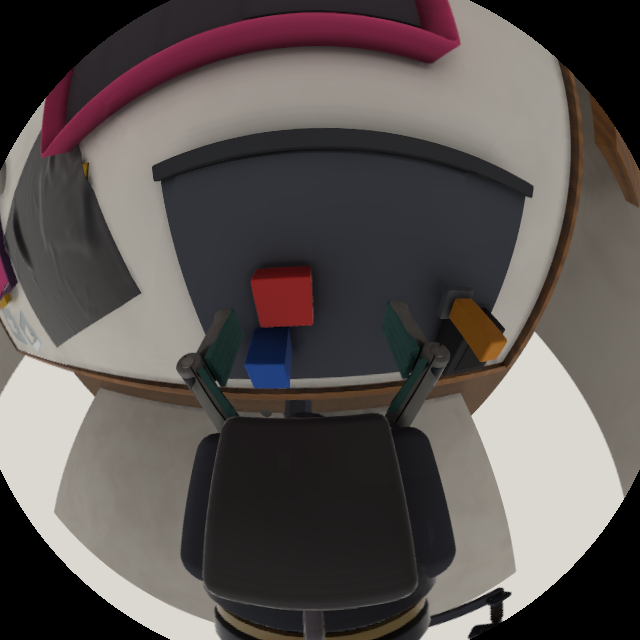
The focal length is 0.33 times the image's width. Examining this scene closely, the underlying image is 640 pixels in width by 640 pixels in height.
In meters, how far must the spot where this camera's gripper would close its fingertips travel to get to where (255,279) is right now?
0.054

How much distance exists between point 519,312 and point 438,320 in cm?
23.8

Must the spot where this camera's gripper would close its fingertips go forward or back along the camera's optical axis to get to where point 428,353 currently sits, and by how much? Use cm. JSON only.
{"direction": "back", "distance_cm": 4.6}

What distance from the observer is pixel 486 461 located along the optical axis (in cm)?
117.0

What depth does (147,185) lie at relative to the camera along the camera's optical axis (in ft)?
0.465

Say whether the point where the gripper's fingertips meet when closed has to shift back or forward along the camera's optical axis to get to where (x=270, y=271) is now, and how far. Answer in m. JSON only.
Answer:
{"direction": "forward", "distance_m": 0.025}

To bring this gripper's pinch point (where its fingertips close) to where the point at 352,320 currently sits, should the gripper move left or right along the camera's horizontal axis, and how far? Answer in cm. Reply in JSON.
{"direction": "right", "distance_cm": 3.8}

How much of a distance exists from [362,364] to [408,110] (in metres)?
0.284

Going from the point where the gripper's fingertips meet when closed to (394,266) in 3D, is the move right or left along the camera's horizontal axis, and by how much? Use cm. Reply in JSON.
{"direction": "right", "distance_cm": 7.1}

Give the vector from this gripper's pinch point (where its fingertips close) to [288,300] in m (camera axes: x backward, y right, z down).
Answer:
(-0.027, -0.019, -0.015)

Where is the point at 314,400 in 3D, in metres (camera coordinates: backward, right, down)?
(-1.661, -0.045, 0.660)

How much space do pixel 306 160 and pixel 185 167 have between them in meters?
0.090

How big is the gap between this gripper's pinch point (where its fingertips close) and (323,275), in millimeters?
57

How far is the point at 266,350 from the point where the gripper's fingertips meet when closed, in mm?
69

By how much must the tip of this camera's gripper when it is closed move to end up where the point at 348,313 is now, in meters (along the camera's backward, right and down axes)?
(-0.067, 0.033, -0.006)

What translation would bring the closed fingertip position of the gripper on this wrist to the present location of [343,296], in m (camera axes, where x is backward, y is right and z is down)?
(-0.056, 0.027, -0.021)

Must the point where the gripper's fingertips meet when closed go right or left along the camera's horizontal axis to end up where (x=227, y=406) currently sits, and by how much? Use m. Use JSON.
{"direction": "left", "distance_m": 0.030}

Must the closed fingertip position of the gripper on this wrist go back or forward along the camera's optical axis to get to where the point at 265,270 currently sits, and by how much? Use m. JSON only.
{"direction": "forward", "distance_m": 0.027}

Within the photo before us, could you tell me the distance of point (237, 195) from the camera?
0.133 m

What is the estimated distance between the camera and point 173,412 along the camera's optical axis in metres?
1.684
